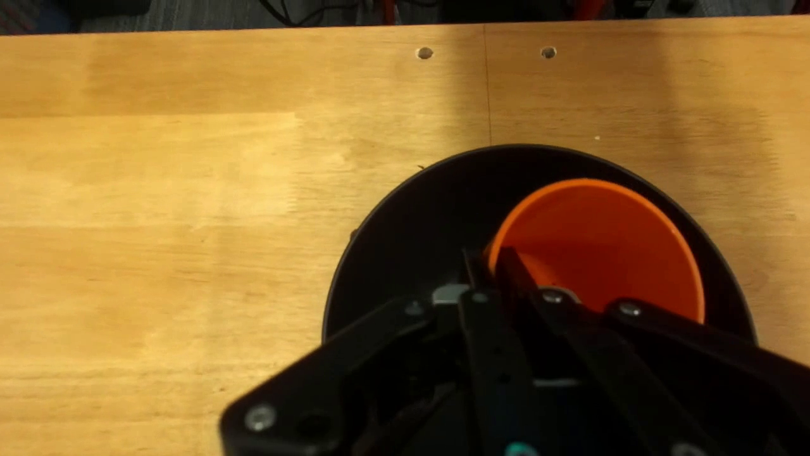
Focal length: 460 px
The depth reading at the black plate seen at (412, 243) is 22.9 centimetres.
